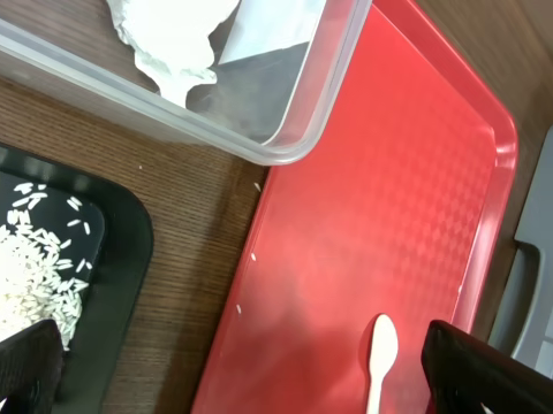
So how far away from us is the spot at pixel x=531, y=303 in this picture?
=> Roughly 43.1 cm.
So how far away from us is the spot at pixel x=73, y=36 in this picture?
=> Roughly 16.0 cm.
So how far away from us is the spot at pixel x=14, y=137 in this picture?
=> Roughly 15.0 cm.
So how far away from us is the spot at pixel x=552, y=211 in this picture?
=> Roughly 45.6 cm.
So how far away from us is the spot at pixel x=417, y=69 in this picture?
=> Roughly 31.4 cm.
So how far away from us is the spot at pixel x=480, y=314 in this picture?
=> Roughly 44.0 cm.
